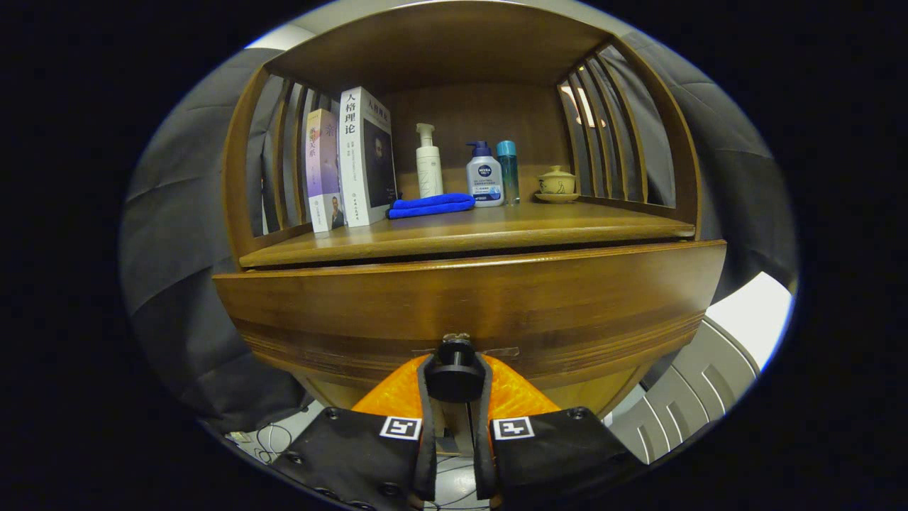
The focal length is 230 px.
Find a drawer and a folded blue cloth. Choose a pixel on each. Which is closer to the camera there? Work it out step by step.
Drawer: at (468, 305), depth ~ 15.5 cm
Folded blue cloth: at (431, 206), depth ~ 35.2 cm
Compare the depths: 15.5 < 35.2
Closer to the camera: drawer
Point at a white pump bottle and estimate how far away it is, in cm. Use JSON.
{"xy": [428, 167], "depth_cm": 38.5}
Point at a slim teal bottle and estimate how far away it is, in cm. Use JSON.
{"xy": [507, 170], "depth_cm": 38.9}
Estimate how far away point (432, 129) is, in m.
0.382
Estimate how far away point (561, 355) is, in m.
0.175
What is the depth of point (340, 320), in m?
0.167
